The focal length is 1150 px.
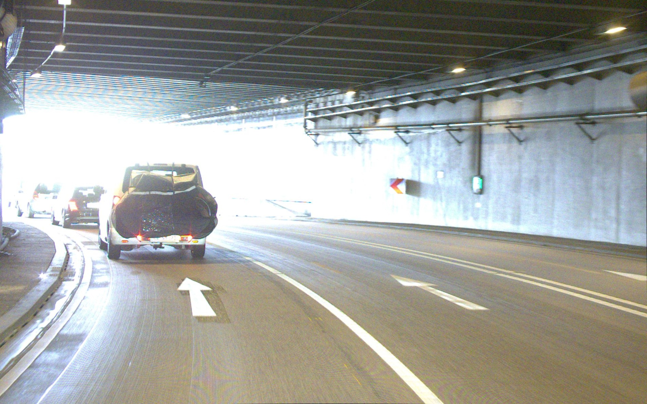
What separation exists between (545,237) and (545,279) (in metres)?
10.8

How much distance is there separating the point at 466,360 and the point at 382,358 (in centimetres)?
71

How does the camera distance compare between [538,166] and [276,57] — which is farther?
[276,57]

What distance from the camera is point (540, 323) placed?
12.5 metres

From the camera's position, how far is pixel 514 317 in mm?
12839

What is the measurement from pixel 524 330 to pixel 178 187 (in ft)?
31.4

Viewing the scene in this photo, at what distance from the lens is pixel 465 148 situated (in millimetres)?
35248

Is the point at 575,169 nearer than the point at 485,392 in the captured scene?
No

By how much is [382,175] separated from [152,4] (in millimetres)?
18533

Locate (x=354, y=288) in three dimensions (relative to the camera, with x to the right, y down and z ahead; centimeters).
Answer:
(47, 127, 1636)

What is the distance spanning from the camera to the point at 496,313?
13291mm

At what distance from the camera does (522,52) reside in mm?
30792

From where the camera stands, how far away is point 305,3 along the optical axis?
22.7 metres

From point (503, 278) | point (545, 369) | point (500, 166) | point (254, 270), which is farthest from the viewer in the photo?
point (500, 166)

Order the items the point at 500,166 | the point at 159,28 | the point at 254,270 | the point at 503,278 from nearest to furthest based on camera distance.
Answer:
the point at 503,278 → the point at 254,270 → the point at 159,28 → the point at 500,166

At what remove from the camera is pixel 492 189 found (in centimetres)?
3339

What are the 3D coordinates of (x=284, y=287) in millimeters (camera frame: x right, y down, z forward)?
(-525, 1269, 16472)

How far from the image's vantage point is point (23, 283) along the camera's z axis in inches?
627

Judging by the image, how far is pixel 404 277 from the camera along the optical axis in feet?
59.5

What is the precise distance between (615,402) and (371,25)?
17908 mm

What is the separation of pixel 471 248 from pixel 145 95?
93.1 feet

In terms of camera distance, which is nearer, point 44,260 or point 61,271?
point 61,271

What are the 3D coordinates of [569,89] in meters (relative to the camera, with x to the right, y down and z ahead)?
(6.23, -2.70, 28.99)
